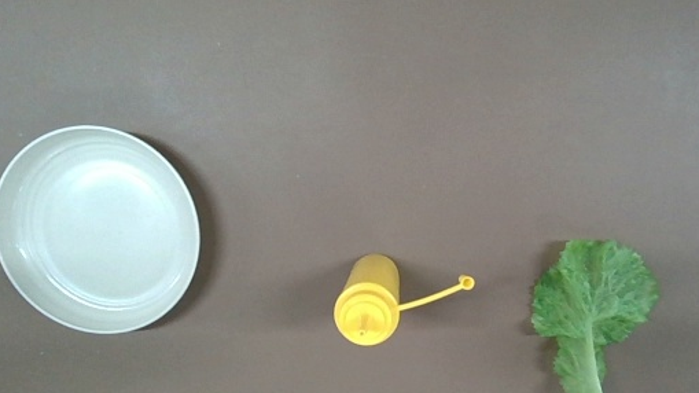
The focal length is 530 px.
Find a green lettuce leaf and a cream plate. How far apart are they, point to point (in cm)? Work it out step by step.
Green lettuce leaf: pixel (592, 309), depth ≈ 50.4 cm
Cream plate: pixel (95, 227), depth ≈ 51.8 cm
Difference across the image ≈ 48.9 cm
Depth difference = 51.8 − 50.4 = 1.4 cm
Total distance = √(difference across the image² + depth difference²) = √(48.9² + 1.4²) = 48.9 cm
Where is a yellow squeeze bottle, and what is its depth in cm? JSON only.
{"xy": [367, 301], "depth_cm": 37.9}
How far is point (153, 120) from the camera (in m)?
0.506
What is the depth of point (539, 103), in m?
0.496
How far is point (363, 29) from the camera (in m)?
0.488
